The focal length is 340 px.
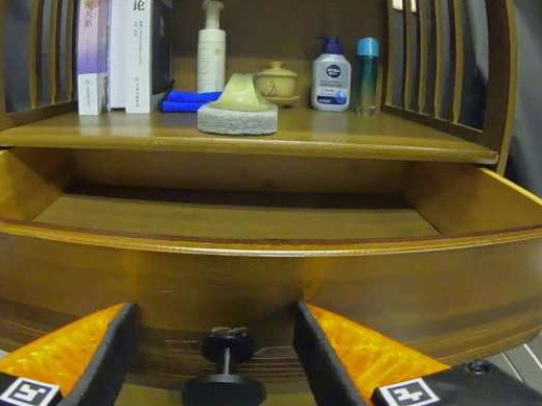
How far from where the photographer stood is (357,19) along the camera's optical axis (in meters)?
0.529

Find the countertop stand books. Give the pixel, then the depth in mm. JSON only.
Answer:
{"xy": [136, 37], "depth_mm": 368}

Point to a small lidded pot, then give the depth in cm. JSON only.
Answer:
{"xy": [276, 81], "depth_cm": 49.0}

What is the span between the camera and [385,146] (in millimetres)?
283

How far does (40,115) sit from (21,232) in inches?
12.54

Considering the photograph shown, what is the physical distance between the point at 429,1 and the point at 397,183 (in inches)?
12.53

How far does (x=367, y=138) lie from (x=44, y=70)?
1.374ft

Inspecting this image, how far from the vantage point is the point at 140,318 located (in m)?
0.136

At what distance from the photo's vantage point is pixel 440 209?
377mm

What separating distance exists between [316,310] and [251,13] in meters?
0.583

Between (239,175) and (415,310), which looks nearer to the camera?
(415,310)

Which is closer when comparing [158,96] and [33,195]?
[33,195]

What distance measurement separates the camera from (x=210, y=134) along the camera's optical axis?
0.943 feet

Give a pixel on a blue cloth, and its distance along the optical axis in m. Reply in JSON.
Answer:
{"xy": [186, 97], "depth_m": 0.425}

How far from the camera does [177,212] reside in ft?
1.259

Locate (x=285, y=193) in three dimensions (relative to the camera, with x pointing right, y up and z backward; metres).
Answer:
(0.020, 0.014, -0.466)

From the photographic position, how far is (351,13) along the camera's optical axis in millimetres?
524

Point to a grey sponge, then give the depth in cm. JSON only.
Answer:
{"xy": [238, 108], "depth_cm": 28.5}

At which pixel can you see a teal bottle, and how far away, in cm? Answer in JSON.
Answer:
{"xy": [368, 74], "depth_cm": 49.2}

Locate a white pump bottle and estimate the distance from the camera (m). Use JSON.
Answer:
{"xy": [211, 49], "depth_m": 0.454}

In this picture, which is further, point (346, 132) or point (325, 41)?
point (325, 41)

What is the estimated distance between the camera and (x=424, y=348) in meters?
0.164

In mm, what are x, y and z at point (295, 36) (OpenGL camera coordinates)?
(52, 338, -543)
